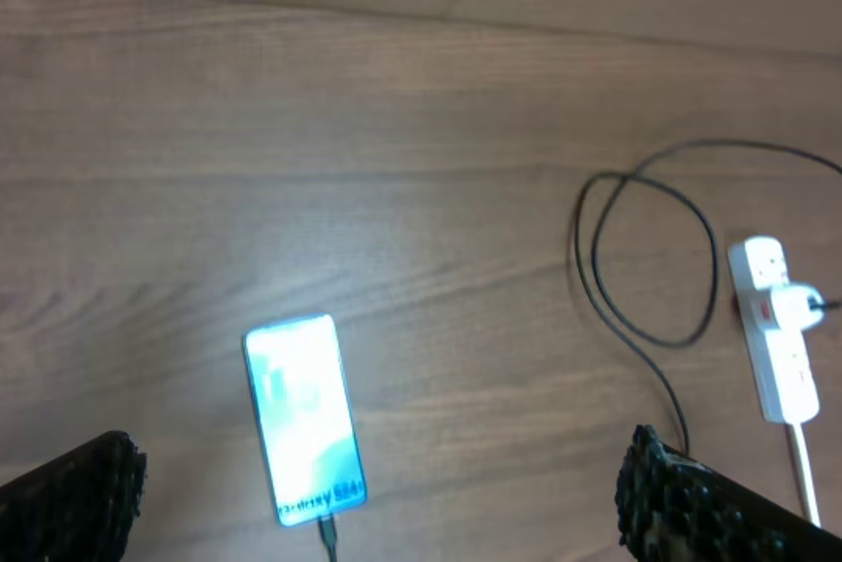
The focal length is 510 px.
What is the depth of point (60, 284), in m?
0.384
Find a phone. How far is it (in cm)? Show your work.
Location: (290, 348)
Endpoints: (285, 323), (324, 515)
Size in pixels = √((324 − 285)² + (515 − 323)²) = 196 px
Real size ≈ 15.9 cm
Distance from the camera = focal length × real size / size in pixels = 510 × 15.9 / 196 = 41.4 cm
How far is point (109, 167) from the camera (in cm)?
40.7
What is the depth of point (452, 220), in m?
0.492
